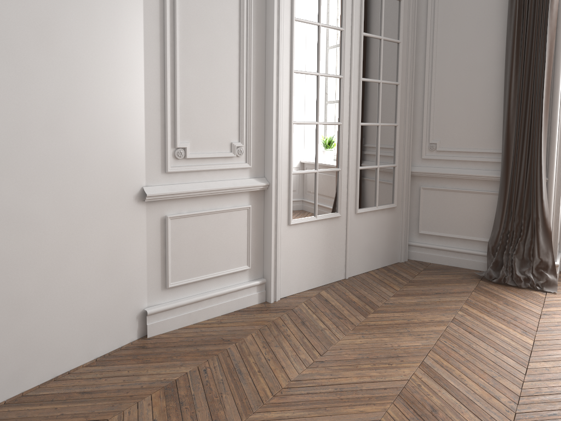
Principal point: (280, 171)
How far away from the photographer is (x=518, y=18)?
363cm

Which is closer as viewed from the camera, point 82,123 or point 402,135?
point 82,123

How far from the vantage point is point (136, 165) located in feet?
8.25

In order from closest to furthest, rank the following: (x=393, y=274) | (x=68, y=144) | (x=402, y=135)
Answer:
1. (x=68, y=144)
2. (x=393, y=274)
3. (x=402, y=135)

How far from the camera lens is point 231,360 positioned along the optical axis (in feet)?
7.79

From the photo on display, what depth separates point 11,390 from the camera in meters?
2.03

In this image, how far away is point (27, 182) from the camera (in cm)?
203

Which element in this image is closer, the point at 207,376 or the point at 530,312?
the point at 207,376

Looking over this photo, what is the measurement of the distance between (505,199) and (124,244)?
2801 mm

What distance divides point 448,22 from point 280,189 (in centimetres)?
209

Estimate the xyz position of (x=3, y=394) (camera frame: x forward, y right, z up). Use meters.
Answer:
(2.00, -1.14, -0.92)

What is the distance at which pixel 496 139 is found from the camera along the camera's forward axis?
383cm

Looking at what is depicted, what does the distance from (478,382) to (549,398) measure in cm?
28

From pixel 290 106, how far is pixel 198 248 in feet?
3.55

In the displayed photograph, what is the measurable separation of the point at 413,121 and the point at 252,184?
1835mm

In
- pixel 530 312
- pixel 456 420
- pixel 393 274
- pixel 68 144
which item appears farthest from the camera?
pixel 393 274

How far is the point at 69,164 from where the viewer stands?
2.19 meters

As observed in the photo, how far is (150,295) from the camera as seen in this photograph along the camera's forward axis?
104 inches

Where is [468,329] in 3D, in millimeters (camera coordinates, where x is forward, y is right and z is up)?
(2781, 1077, -907)

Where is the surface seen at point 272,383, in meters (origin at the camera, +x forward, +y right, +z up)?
(2.16, -0.04, -0.95)

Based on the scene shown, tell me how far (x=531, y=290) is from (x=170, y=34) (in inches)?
118

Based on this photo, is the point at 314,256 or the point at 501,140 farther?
the point at 501,140

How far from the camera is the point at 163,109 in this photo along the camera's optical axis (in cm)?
262
